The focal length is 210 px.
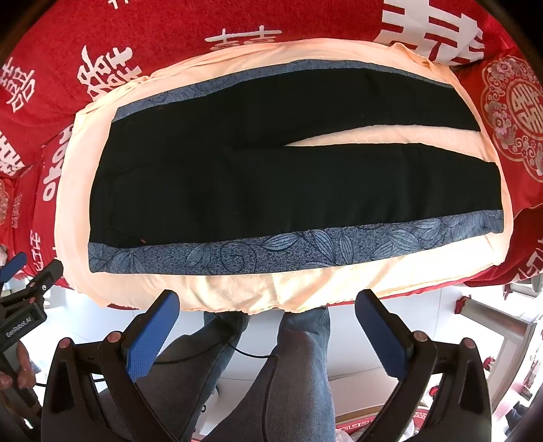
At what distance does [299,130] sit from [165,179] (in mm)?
218

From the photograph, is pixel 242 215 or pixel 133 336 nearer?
pixel 133 336

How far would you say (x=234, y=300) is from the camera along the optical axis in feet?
1.07

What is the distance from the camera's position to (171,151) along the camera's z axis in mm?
305

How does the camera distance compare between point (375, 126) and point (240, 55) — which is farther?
point (240, 55)

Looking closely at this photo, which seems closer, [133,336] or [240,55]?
[133,336]

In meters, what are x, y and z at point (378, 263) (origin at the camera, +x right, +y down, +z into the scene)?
(0.160, 0.046, 0.268)

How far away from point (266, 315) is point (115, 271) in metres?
0.62

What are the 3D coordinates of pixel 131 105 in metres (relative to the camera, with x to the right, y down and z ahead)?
(-0.299, -0.279, 0.329)

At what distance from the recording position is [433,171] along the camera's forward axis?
0.784 feet

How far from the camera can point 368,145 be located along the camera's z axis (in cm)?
26.2

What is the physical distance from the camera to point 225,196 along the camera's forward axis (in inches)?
10.74

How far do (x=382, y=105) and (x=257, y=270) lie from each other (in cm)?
33.6

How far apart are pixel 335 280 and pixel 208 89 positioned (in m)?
0.41

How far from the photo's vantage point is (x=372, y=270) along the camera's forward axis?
27.2 cm

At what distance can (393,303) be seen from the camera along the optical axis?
713 mm

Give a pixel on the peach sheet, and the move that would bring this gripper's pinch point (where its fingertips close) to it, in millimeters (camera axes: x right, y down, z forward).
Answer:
[237,289], offset (-46, 54, 186)

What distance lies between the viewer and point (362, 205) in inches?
9.97
